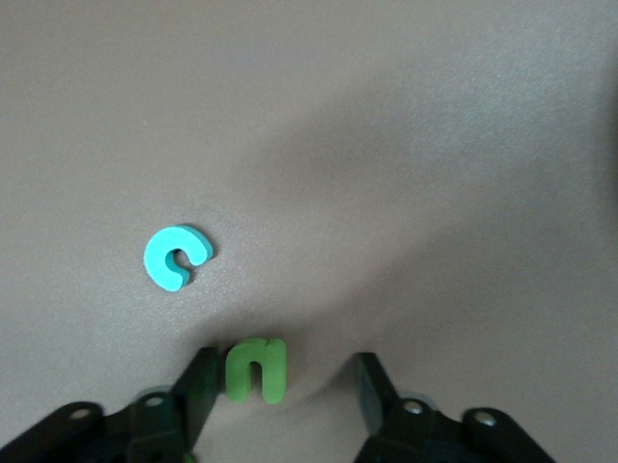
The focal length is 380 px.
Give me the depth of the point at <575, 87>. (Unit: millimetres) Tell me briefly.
About 142 millimetres from the camera.
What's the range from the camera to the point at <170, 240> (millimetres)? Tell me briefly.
Approximately 143 millimetres.
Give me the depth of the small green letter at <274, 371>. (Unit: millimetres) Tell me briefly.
143 millimetres or so.
